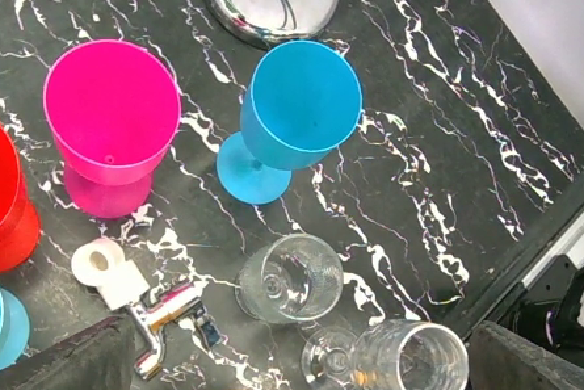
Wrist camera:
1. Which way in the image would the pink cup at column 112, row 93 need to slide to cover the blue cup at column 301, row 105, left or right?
Right
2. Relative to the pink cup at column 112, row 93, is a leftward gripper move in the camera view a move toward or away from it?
Toward
